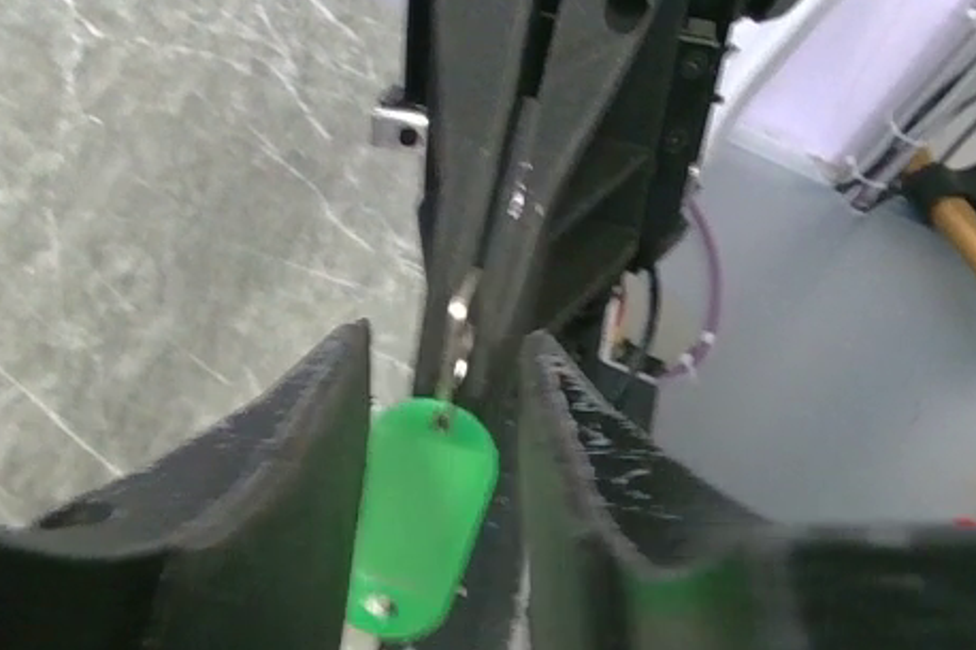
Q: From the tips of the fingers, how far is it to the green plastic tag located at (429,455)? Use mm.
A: 18
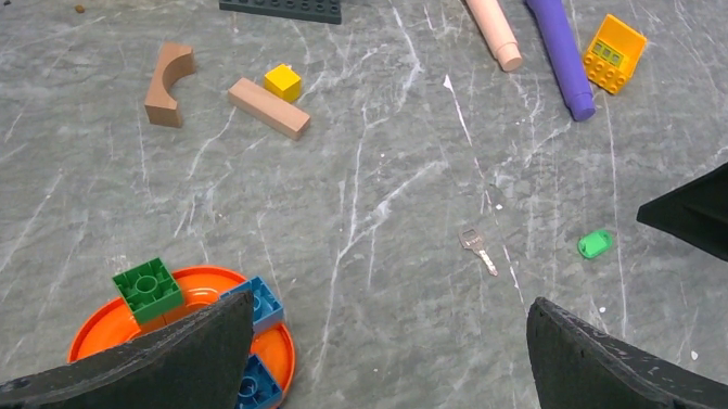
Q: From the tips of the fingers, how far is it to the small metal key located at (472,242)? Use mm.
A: 308
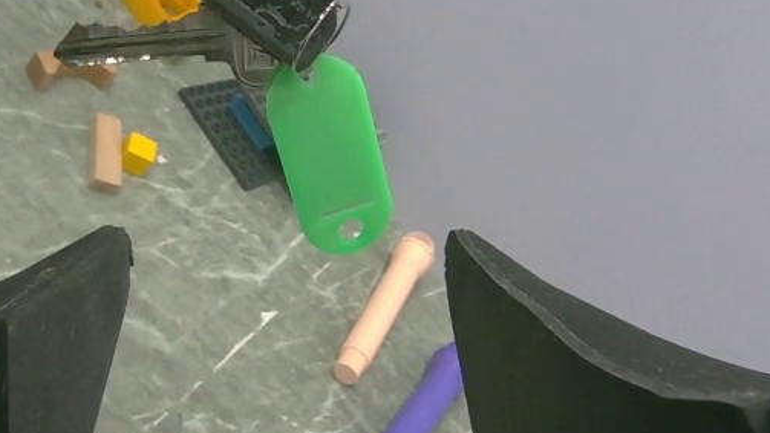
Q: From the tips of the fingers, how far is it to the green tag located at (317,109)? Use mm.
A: 31
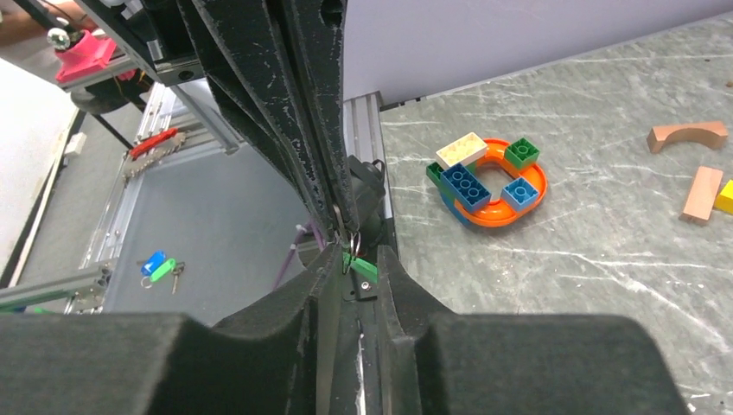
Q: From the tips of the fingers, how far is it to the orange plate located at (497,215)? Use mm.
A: 369
